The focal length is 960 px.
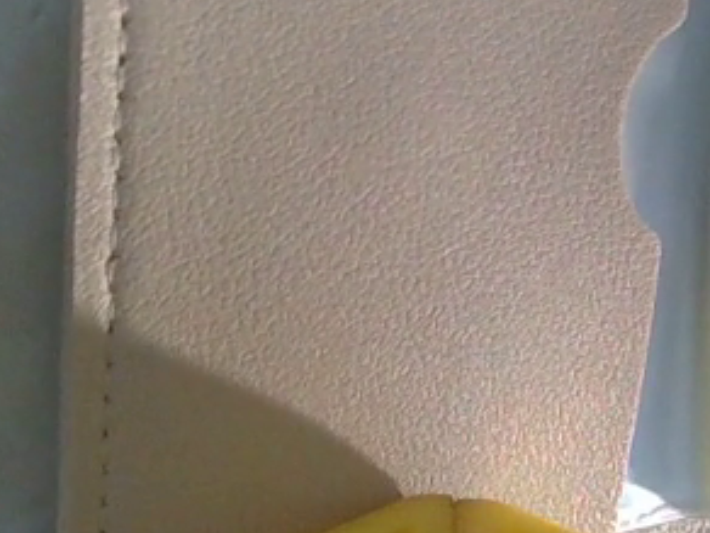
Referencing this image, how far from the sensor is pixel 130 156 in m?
0.080

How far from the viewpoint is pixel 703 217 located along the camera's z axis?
10.7 cm

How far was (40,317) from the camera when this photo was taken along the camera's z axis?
0.083 meters

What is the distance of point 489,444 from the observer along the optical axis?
0.098 m

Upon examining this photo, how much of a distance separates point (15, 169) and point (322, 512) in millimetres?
41

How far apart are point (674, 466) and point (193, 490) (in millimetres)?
57

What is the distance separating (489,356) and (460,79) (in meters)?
0.028

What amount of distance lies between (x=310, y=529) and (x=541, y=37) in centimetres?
5.2

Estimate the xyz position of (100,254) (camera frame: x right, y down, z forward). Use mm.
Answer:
(-21, -1, 80)

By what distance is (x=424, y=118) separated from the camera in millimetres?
90

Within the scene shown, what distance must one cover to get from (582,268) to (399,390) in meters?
0.024

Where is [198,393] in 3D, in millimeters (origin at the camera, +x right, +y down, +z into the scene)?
(-13, 11, 85)

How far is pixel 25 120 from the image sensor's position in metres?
0.079

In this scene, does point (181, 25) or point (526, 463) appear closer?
point (181, 25)

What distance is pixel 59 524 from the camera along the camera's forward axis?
0.275 feet

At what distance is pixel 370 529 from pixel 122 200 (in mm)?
35

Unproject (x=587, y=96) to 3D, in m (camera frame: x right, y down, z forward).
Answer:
(0.024, -0.018, 0.097)

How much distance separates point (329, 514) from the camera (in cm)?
9.1

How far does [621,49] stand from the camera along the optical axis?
98mm
